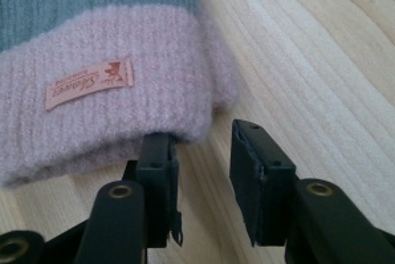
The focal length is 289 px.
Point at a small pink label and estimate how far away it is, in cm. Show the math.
Location: (89, 84)
Endpoints: (47, 94), (132, 69)
Size in pixels = sqrt((132 - 47)^2 + (94 - 69)^2) = 89 px
True size: about 3.2 cm
Depth = focal length * true size / size in pixels = 289 * 3.2 / 89 = 10.4 cm
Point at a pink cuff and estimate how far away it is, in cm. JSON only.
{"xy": [95, 122], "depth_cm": 9.7}
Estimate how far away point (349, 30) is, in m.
0.13
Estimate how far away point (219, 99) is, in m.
0.12
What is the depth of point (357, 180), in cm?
11.7
